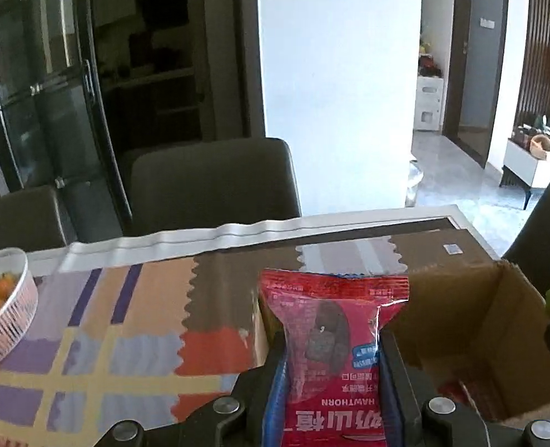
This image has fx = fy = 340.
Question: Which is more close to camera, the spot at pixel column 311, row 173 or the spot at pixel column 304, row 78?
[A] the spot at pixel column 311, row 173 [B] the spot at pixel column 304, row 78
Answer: B

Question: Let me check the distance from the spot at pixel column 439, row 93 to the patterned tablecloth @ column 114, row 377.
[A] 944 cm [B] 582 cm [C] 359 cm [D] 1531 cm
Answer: C

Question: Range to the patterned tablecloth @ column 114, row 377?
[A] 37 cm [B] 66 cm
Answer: A

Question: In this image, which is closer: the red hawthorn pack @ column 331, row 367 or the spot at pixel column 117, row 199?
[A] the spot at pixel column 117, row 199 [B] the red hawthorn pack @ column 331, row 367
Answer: B

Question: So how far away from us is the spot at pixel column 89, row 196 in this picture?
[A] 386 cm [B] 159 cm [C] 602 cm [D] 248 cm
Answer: B

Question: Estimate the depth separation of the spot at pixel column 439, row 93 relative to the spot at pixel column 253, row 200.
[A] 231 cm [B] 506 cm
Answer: A

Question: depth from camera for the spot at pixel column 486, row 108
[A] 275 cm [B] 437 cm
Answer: A

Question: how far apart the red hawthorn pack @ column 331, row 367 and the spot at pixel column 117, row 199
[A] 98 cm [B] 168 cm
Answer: B

